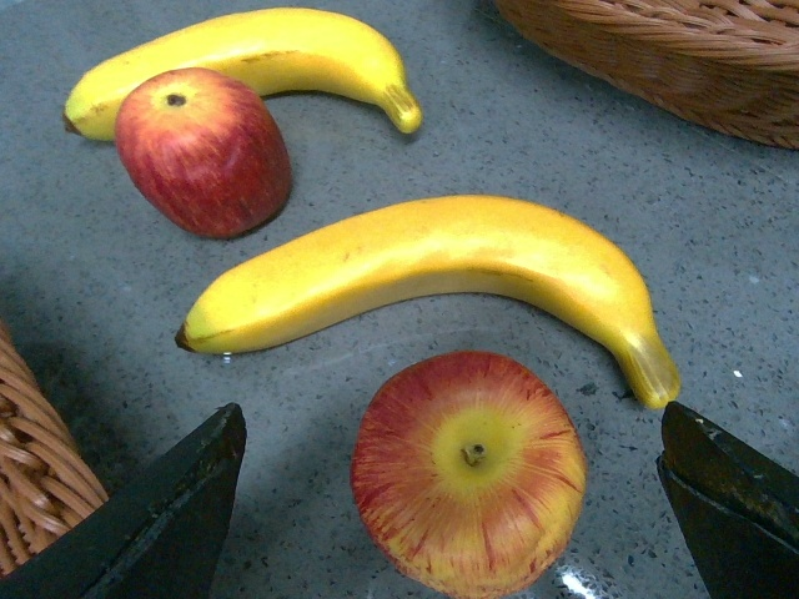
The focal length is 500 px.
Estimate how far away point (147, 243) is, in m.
0.244
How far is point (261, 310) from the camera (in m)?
0.190
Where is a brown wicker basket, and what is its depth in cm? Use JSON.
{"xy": [714, 61], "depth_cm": 19.9}
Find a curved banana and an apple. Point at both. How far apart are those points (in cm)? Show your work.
Curved banana: at (490, 243), depth ≈ 19.0 cm
Apple: at (470, 471), depth ≈ 12.6 cm
Difference across the image ≈ 6.8 cm
Depth difference = 19.0 - 12.6 = 6.4 cm
Straight-line distance = sqrt(difference across the image^2 + depth difference^2) = sqrt(6.8^2 + 6.4^2) = 9.3 cm
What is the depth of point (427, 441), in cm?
12.9
